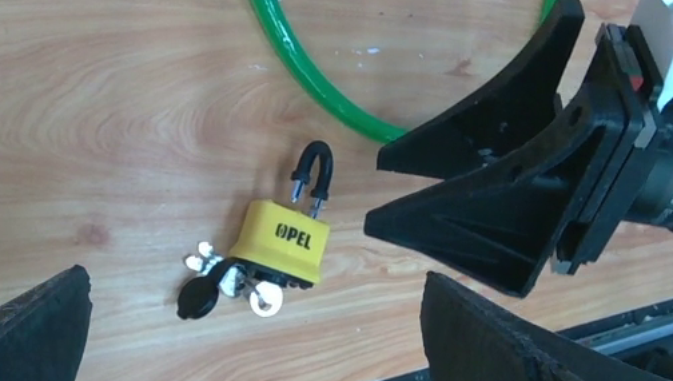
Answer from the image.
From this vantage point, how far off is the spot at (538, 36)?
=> In this image, the depth of the spot at (538, 36) is roughly 28.2 centimetres.
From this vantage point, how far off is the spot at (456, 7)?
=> In this image, the depth of the spot at (456, 7) is roughly 39.7 centimetres.
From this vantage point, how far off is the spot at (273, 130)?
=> In this image, the depth of the spot at (273, 130) is roughly 32.3 centimetres.
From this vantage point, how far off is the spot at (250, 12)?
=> In this image, the depth of the spot at (250, 12) is roughly 31.0 centimetres.
